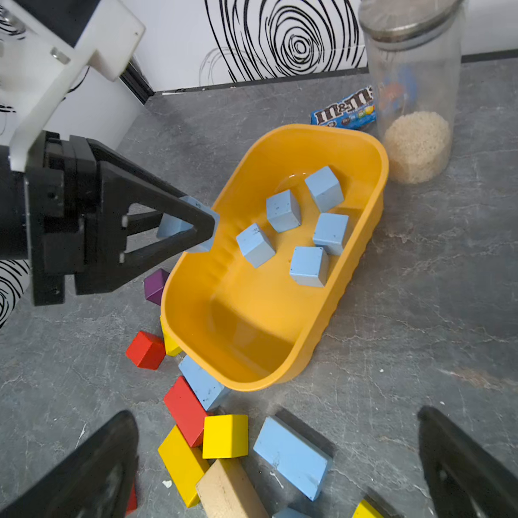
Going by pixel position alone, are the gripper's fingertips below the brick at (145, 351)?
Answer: Yes
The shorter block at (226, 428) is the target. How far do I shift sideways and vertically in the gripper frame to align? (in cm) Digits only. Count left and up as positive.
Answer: (4.4, -14.7)
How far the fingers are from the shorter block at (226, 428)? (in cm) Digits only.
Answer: 18.3
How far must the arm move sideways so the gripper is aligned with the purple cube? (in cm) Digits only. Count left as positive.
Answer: 15.5
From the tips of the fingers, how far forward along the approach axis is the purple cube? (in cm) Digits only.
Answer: 24.8
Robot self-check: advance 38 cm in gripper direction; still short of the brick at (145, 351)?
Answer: No
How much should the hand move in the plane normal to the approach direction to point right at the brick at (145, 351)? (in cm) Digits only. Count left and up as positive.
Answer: (14.8, -14.5)
